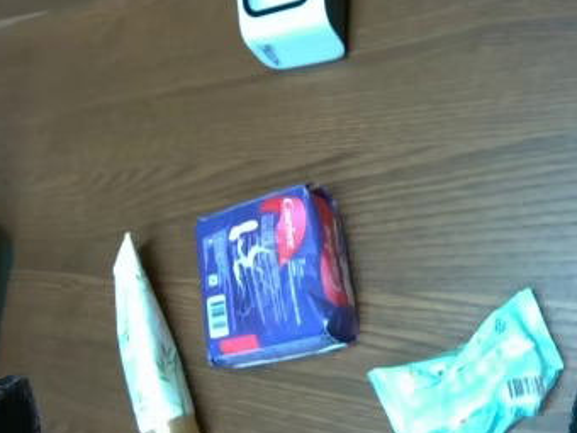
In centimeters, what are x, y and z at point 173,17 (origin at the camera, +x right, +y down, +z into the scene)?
(-13.7, -23.8, 65.5)

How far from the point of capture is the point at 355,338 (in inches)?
17.60

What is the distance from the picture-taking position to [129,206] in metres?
0.63

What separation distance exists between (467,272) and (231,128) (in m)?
0.28

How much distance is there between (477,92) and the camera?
1.435 ft

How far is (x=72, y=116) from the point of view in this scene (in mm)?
720

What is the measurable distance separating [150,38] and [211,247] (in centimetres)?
32.7

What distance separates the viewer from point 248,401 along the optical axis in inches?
19.37

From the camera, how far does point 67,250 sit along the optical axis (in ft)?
2.19

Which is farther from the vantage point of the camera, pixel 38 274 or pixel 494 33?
pixel 38 274

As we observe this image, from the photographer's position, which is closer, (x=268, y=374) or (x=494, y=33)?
(x=494, y=33)

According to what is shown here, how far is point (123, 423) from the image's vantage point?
0.56 meters

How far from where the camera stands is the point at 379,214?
18.19 inches

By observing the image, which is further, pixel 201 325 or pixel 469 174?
pixel 201 325

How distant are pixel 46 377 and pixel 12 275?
0.15m

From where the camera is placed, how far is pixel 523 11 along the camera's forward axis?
16.98 inches

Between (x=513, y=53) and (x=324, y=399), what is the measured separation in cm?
31.7

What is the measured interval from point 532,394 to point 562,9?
288mm

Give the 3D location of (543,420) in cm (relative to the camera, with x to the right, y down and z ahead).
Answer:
(17.2, 13.7, 36.7)

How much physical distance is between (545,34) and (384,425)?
327 mm

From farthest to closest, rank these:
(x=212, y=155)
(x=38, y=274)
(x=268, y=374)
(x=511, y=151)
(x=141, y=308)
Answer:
(x=38, y=274)
(x=212, y=155)
(x=141, y=308)
(x=268, y=374)
(x=511, y=151)

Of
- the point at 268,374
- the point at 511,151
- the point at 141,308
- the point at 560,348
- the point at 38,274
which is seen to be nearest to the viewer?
the point at 560,348

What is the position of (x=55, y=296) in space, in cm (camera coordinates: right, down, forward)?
(-27.7, 9.5, 66.1)
